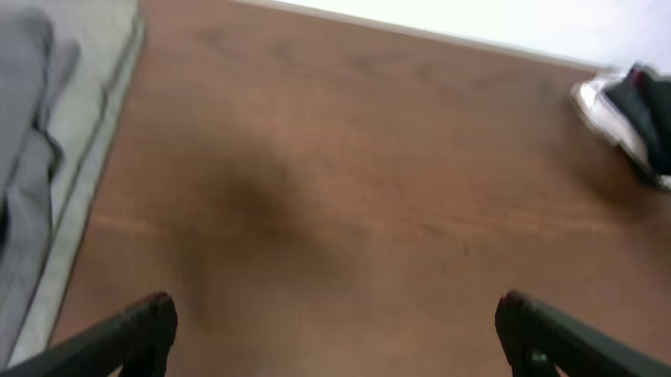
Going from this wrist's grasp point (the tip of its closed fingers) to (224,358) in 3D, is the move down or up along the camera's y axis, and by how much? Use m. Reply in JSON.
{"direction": "down", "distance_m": 0.094}

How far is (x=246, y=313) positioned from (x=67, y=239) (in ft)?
0.48

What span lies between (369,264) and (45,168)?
0.28 metres

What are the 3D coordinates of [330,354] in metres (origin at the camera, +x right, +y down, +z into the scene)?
(-0.007, 0.136, 0.278)

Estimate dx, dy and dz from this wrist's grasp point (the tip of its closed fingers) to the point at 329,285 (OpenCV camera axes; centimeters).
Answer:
(-0.8, 5.3, 21.0)

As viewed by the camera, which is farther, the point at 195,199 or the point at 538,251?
the point at 538,251

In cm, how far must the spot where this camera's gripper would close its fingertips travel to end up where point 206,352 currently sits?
20.7

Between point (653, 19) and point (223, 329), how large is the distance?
2.618ft

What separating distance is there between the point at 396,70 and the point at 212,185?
0.999 ft

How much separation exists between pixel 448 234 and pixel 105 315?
0.32m

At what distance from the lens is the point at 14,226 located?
0.24 metres

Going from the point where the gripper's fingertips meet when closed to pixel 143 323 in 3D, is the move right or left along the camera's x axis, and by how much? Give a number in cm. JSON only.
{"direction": "left", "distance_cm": 4.5}

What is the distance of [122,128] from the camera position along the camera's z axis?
1.043 feet

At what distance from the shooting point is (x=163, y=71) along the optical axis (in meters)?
0.36

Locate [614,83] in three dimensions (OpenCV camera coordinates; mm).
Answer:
(450, -173, 550)

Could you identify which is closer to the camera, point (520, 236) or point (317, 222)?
point (317, 222)

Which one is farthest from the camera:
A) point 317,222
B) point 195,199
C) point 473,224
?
point 473,224

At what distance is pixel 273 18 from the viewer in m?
0.46

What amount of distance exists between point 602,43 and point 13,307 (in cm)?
85.7

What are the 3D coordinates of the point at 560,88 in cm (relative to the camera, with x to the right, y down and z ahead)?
(38.6, -17.6, 58.9)

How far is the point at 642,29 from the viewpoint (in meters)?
0.59

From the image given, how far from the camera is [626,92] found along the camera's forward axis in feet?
1.73

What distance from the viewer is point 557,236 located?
419 millimetres

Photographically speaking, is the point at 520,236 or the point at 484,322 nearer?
the point at 484,322

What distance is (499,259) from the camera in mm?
376

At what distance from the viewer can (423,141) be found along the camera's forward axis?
427 mm

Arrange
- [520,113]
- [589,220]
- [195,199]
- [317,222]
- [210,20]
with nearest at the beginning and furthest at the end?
1. [195,199]
2. [317,222]
3. [210,20]
4. [589,220]
5. [520,113]
